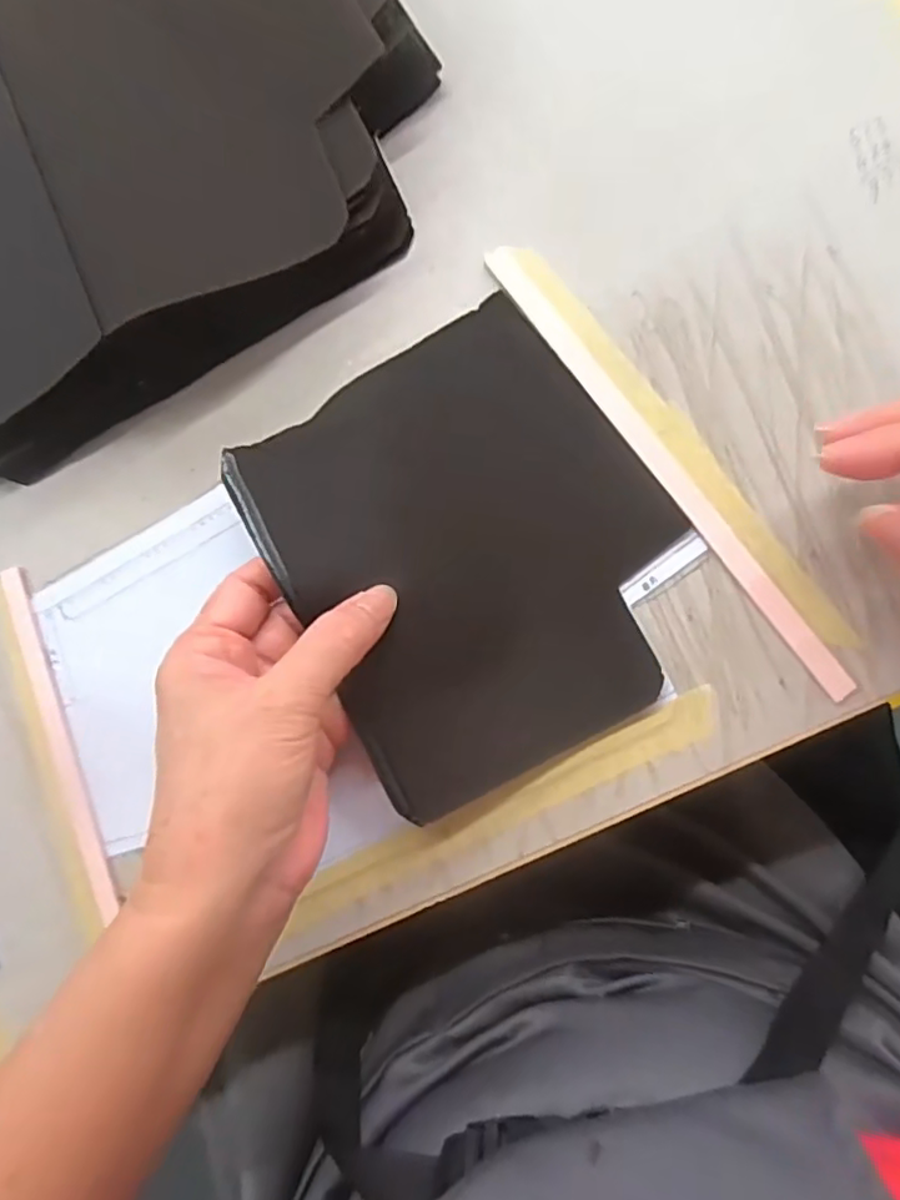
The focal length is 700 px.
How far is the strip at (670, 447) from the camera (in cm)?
27.5
